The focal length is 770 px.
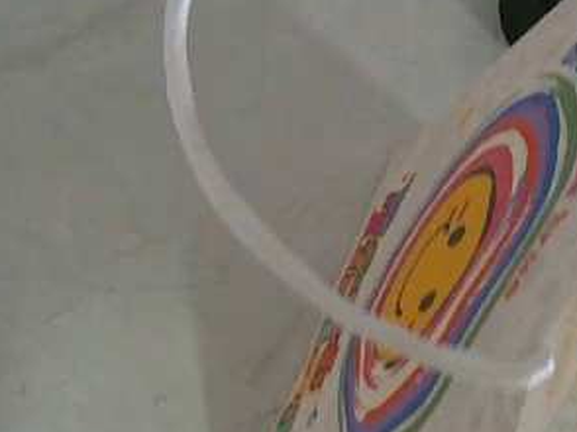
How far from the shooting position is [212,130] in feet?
1.30

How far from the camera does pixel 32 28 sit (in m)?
0.39

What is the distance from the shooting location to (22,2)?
0.40m

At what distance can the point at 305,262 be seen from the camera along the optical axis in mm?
390

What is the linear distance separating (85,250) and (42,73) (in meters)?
0.09

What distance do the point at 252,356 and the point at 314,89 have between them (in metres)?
0.14

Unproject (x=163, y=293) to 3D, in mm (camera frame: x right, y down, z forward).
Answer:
(-59, 37, 374)

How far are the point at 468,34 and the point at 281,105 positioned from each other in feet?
0.40

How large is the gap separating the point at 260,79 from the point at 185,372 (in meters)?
0.15

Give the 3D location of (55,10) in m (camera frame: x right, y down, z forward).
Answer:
(-0.116, -0.103, 0.397)

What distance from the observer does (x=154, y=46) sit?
0.40 meters

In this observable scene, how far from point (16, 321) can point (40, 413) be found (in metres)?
0.04

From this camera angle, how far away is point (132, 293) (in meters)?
0.37

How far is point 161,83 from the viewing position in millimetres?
398

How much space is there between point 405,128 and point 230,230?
11.2 cm

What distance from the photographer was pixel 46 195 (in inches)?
14.76

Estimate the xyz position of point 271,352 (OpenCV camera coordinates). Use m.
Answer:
(-0.008, 0.067, 0.377)

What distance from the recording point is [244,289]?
0.38 m
